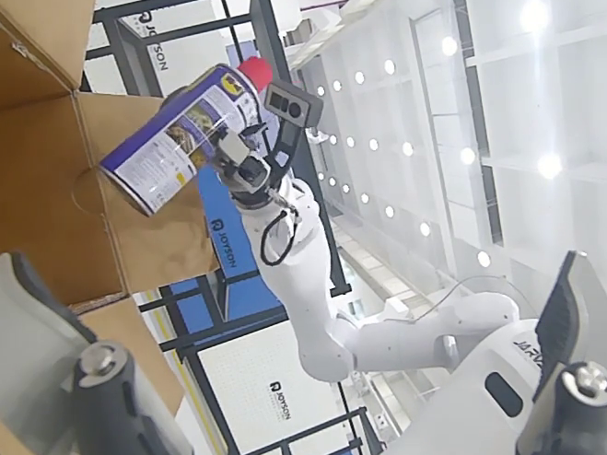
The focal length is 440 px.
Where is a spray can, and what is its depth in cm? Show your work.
Position in the image: (152, 164)
Endpoints: (167, 97), (212, 147)
Size in pixels = sqrt((212 - 167)**2 + (147 - 97)**2) = 67 px
True size ~ 6.1 cm
Distance = focal length * true size / size in pixels = 440 * 6.1 / 67 = 40.1 cm
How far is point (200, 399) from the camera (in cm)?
348.7
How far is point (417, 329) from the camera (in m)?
0.739
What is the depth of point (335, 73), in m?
7.382
